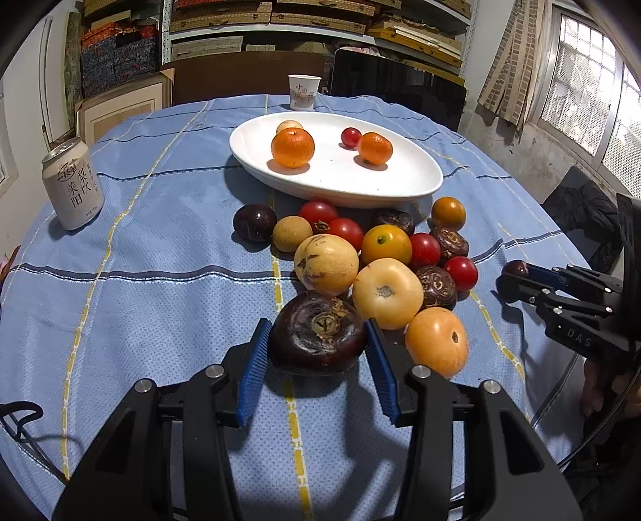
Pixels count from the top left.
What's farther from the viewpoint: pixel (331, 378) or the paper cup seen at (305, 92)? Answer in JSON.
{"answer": "paper cup seen at (305, 92)"}
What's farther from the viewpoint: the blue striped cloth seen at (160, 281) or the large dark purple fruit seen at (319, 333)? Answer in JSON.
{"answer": "blue striped cloth"}
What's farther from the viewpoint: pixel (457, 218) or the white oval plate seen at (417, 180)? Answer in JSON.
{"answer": "white oval plate seen at (417, 180)"}
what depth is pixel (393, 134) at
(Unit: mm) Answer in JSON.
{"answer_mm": 333}
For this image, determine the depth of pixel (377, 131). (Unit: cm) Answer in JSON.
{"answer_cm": 34.4}
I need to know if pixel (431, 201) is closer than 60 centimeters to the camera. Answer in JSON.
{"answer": true}
